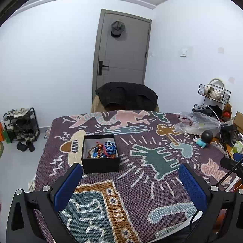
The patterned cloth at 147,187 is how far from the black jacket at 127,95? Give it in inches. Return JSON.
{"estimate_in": 27.2}
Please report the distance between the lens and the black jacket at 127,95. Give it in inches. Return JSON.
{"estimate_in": 33.4}
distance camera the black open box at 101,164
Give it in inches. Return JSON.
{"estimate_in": 11.3}
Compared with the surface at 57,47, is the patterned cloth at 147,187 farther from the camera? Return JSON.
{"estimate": false}
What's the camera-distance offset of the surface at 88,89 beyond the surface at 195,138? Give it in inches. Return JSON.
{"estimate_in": 47.4}
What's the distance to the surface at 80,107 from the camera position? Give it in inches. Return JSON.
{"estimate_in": 69.8}
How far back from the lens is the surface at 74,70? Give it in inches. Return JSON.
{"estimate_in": 58.7}
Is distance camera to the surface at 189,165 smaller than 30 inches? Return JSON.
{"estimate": true}
